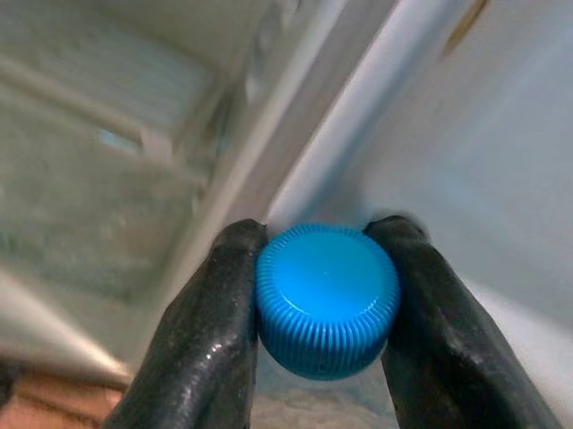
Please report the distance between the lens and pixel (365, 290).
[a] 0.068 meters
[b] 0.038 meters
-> a
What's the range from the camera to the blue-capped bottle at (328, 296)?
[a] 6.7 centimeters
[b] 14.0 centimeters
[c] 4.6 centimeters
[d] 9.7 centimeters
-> a
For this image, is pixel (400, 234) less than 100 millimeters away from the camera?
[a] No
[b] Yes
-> b
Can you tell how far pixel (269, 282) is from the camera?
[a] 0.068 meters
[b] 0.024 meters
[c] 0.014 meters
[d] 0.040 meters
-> a
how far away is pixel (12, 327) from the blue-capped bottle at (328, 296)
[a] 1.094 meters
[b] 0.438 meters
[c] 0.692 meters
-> b
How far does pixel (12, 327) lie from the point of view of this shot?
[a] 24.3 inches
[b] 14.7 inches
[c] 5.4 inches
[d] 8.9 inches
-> b
